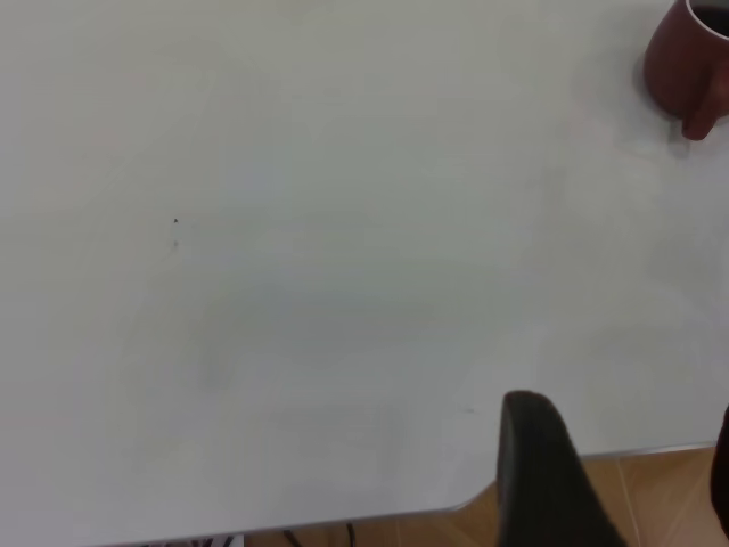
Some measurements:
> Give an estimate of the distance between the surface at column 328, row 332 and the surface at column 265, row 347.
Roughly 1.8 inches.
> Give me the range from the camera to the surface at column 239, row 144.
I'd say 22.4 inches.
> how far is the surface at column 408, row 238 from the surface at column 678, row 128 in real life
Close to 9.8 inches.
